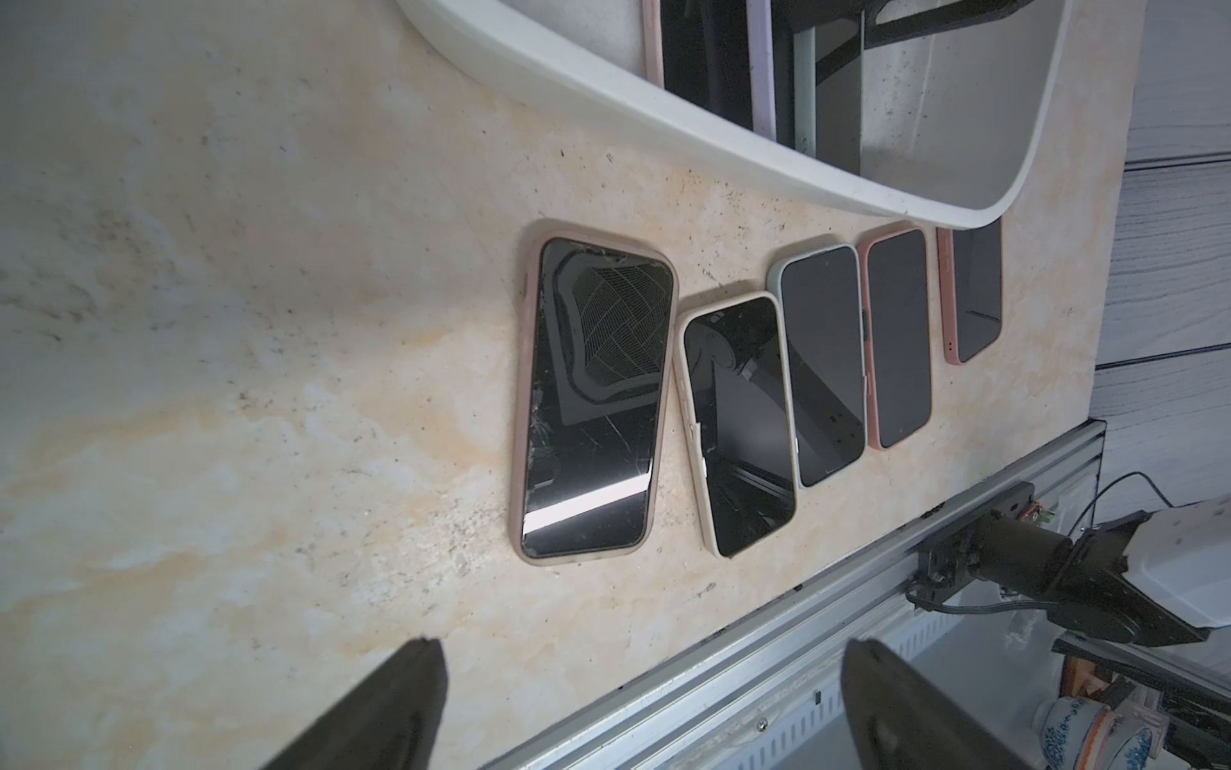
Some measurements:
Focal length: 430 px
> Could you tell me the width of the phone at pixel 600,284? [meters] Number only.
0.079
